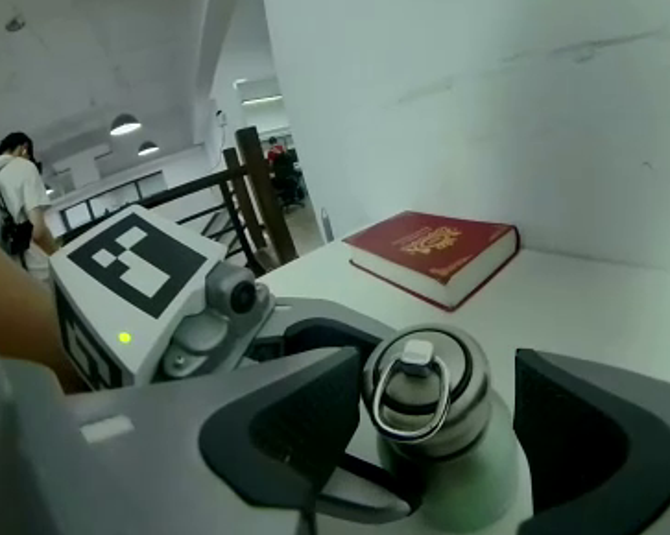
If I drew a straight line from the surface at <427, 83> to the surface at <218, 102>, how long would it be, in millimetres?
Approximately 4524 mm.

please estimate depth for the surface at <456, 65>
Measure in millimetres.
Approximately 329 mm.

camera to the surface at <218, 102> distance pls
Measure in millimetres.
Approximately 3883 mm.

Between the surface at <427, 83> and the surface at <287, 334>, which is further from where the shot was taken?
The surface at <427, 83>.

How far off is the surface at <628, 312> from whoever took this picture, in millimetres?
Approximately 192 mm.

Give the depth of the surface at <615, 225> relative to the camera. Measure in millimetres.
Approximately 232 mm.

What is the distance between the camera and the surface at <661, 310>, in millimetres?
Approximately 165 mm.

